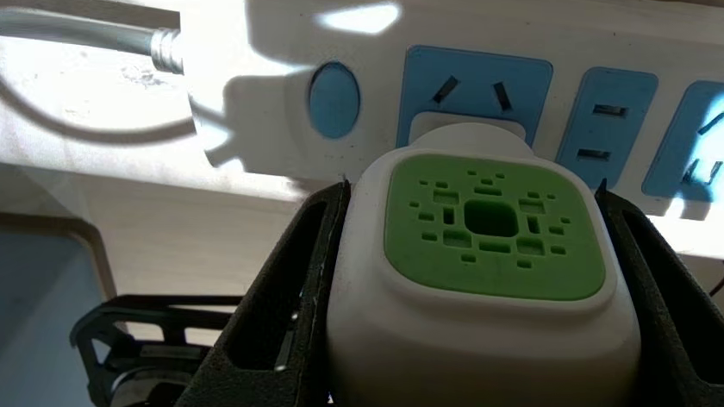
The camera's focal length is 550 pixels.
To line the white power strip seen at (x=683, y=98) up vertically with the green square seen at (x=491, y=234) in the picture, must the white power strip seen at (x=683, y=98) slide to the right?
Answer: No
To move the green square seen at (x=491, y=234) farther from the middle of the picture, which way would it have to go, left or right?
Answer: Right
